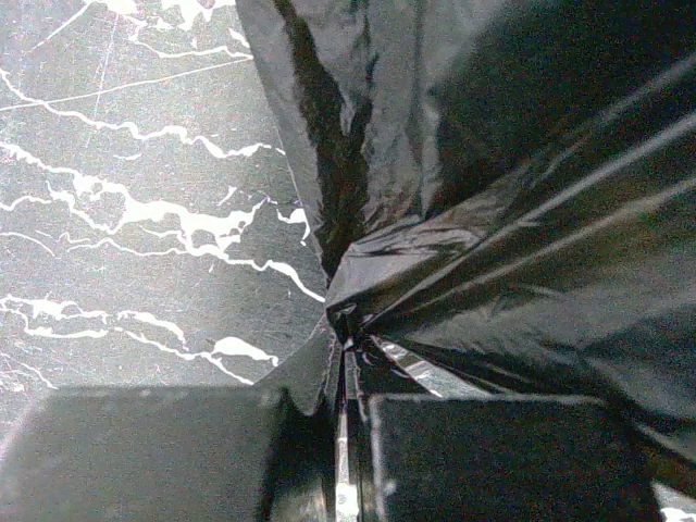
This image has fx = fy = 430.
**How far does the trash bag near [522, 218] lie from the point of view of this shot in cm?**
About 19.1cm

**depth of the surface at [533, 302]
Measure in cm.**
About 19.3cm

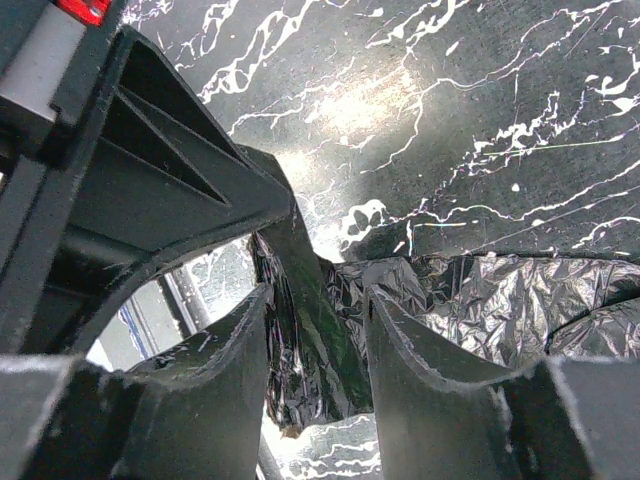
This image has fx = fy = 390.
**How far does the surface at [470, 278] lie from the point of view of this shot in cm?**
About 28.0cm

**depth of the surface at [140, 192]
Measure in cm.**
About 9.7cm

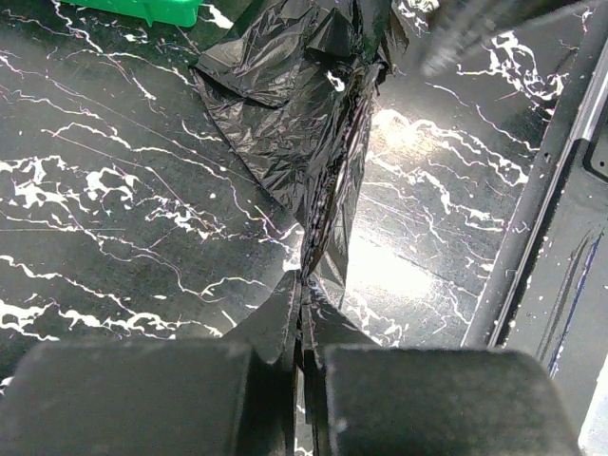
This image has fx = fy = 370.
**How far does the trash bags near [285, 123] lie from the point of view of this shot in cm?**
About 35.6cm

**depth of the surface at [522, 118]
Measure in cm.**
About 40.3cm

